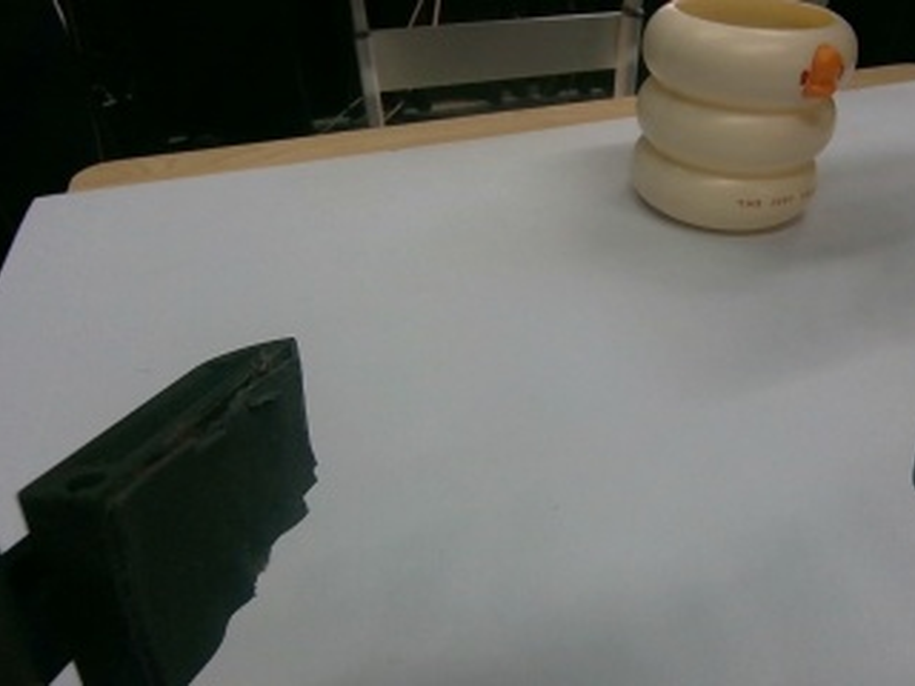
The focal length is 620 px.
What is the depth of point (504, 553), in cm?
18.3
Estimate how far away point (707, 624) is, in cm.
16.7
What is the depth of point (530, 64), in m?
1.79
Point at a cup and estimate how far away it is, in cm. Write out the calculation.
Position in the image: (739, 121)
Edges: (636, 100), (834, 125)
Span in the image = √((834 − 636)² + (125 − 100)²) = 200 px
True span ≈ 9.9 cm
Depth = focal length × true span ÷ span in the image = 620 × 9.9 ÷ 200 = 30.7 cm
